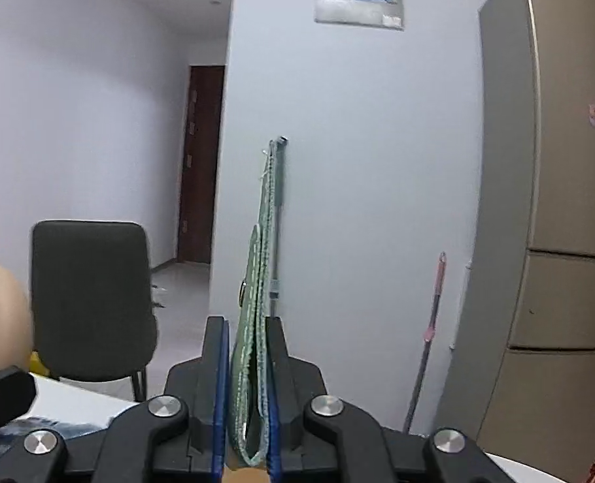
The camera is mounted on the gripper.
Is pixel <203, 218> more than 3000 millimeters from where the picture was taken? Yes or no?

yes

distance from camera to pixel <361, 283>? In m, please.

Estimated at 1.443 meters.

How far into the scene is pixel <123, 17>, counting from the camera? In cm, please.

That's 255.0 centimeters.

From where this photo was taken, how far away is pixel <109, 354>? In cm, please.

113.8 centimeters, roughly.

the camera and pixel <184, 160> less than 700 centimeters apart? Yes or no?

yes

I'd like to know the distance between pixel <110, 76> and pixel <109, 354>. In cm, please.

That's roughly 228.5 centimeters.

